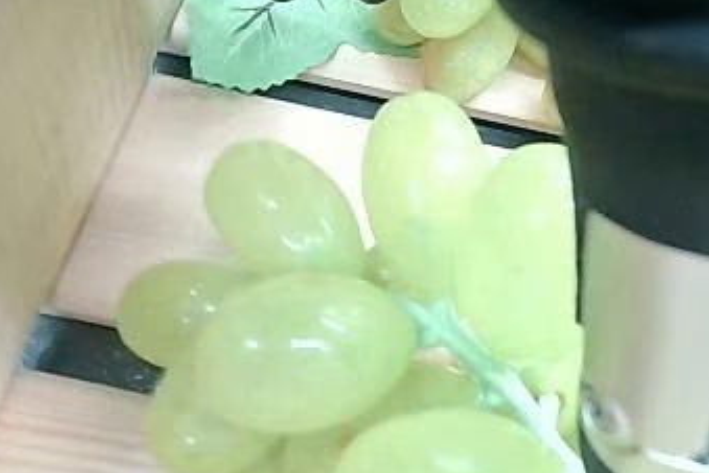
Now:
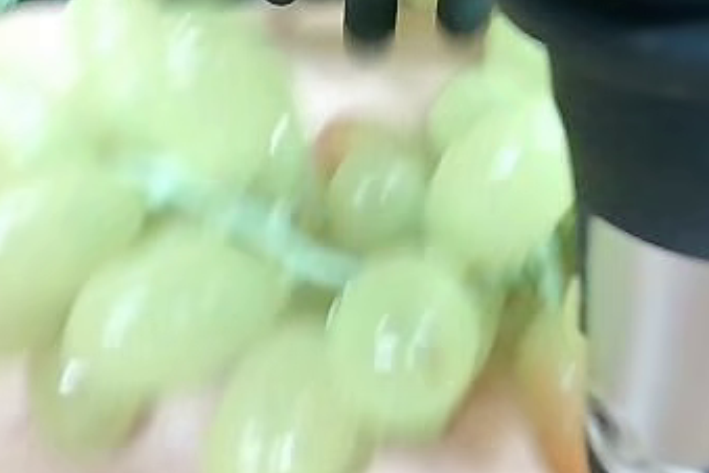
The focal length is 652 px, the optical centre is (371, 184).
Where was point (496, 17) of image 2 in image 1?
out of view
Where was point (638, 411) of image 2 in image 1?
on the gripper
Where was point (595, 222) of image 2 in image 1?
on the gripper
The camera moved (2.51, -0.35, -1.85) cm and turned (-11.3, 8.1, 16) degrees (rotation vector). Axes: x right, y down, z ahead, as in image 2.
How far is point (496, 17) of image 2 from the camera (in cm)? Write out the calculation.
Same point in image 1: out of view, so can't triangulate
Estimated depth ≈ 17.4 cm
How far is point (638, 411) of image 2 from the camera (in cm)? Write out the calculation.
Same point in image 1: it moves with the camera, so can't triangulate
Estimated depth ≈ 7.2 cm
